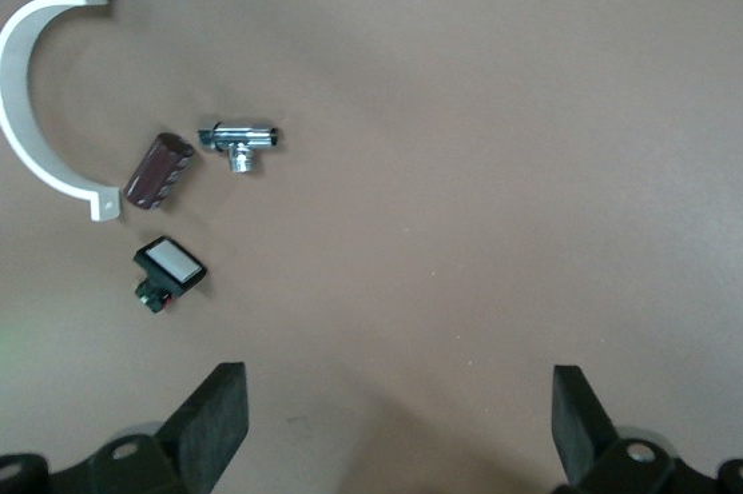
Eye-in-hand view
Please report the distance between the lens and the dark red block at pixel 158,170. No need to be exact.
Its depth is about 41 centimetres.

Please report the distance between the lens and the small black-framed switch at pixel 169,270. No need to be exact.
Its depth is about 42 centimetres.

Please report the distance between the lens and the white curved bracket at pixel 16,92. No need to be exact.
Its depth is about 43 centimetres.

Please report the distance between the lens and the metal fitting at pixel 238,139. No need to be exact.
Its depth is about 40 centimetres.

